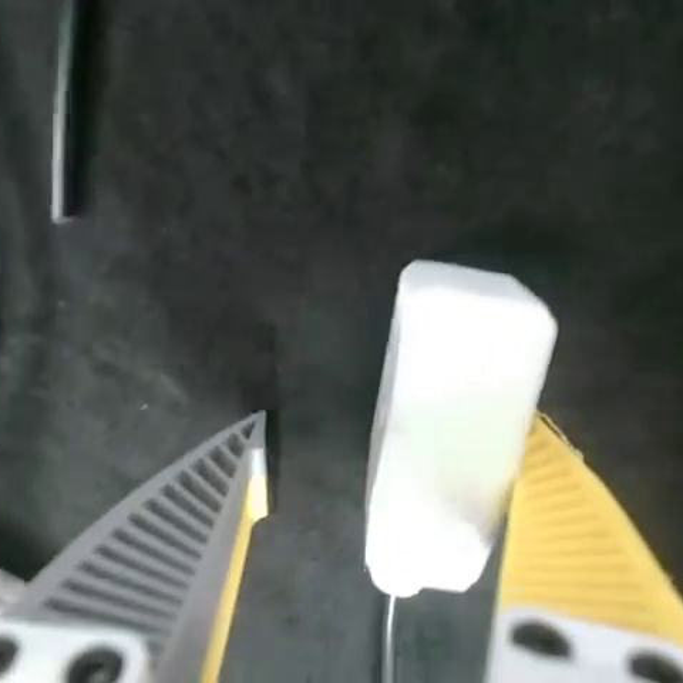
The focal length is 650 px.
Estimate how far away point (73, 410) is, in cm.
13.2
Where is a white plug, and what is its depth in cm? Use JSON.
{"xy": [470, 347], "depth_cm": 9.6}
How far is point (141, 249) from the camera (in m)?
0.117
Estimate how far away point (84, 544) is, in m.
0.090
